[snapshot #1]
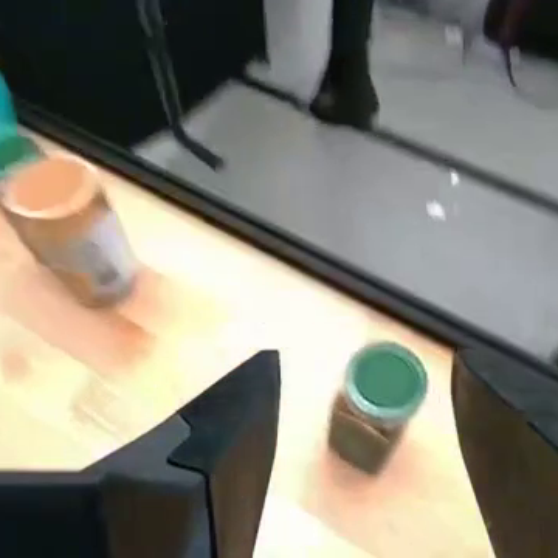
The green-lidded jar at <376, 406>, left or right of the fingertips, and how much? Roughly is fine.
Right 2 cm
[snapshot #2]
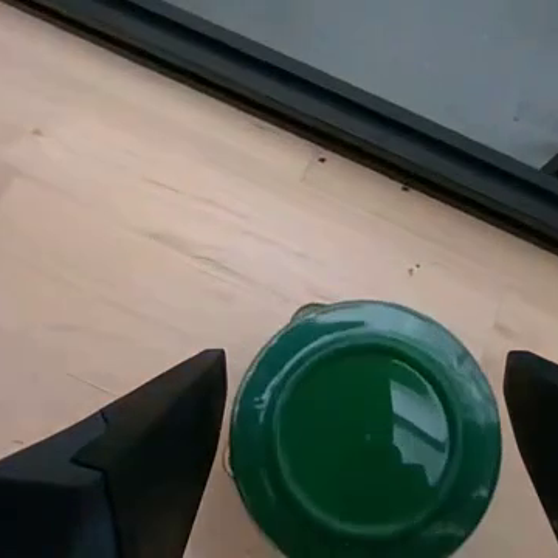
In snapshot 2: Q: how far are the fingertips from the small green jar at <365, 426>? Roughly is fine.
3 cm
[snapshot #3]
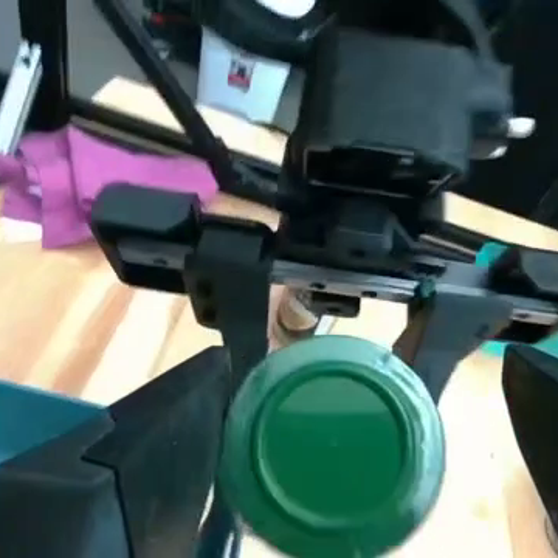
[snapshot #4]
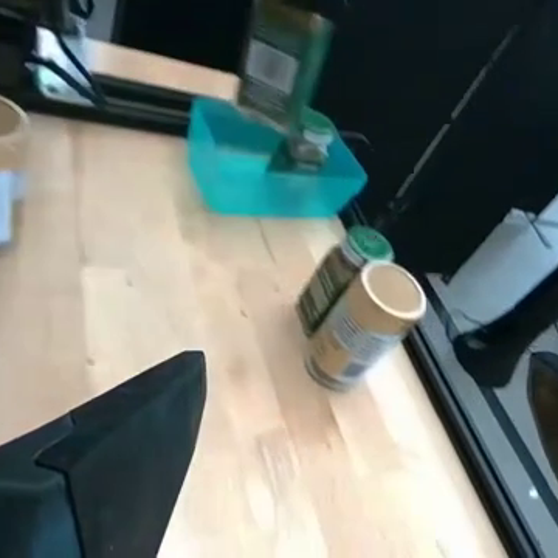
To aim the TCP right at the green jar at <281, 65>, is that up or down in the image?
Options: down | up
up
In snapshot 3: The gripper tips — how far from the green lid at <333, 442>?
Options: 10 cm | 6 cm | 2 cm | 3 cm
2 cm
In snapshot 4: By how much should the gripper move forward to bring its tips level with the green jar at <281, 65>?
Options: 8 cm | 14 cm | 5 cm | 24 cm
24 cm
